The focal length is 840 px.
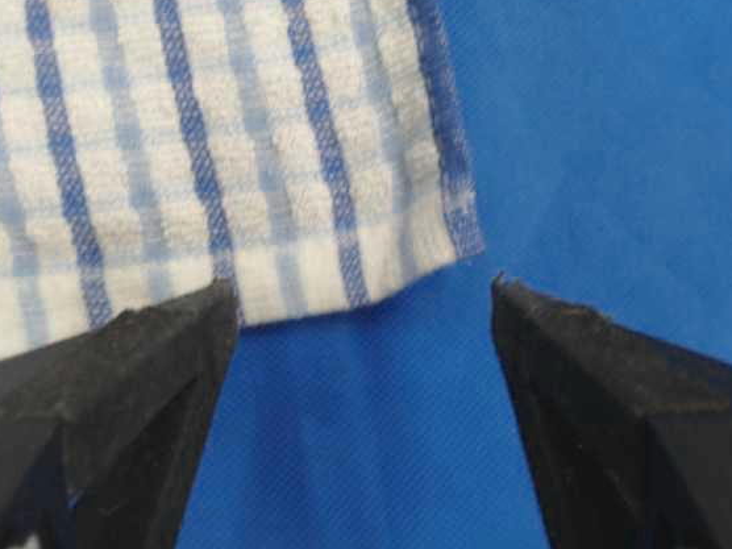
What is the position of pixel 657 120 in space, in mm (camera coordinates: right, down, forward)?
(73, -38, 209)

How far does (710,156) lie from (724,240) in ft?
0.070

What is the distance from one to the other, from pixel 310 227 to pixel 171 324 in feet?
0.184

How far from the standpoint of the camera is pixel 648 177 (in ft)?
0.680

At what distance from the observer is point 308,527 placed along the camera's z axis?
0.611 feet

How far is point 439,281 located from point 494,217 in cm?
2.1

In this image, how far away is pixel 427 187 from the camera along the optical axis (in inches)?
7.34

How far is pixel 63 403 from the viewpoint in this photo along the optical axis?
98 millimetres

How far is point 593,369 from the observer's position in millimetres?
110

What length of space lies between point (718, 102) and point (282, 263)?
0.387 feet

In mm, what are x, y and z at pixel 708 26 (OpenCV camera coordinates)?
(87, -63, 212)

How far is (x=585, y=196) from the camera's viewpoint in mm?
205

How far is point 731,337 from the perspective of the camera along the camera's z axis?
0.204 metres

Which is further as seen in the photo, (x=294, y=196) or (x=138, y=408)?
(x=294, y=196)

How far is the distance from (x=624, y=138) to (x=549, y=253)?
35mm

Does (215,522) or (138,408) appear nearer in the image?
(138,408)

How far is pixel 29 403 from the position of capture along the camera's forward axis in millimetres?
97

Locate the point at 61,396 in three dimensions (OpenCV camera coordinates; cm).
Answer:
(-3.6, 1.5, 10.0)

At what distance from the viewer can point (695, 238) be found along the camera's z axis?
206 mm

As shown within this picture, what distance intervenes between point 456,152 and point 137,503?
100 millimetres

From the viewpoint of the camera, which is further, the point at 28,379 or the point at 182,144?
the point at 182,144
